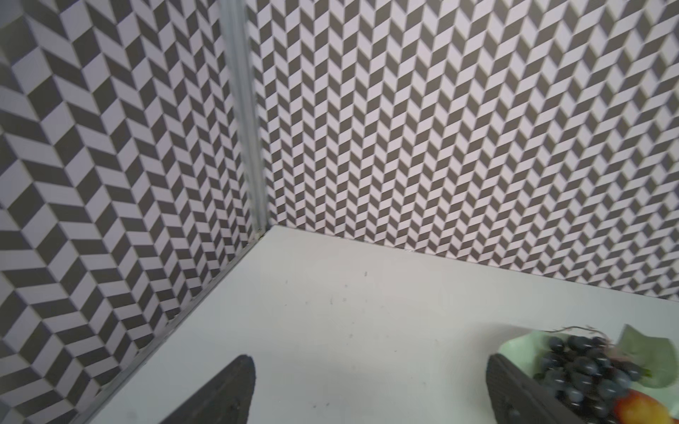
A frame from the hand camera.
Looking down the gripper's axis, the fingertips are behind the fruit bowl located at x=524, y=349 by 0.132 m.
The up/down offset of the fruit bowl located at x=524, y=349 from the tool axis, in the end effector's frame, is 0.170 m down.
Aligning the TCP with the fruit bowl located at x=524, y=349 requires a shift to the right.
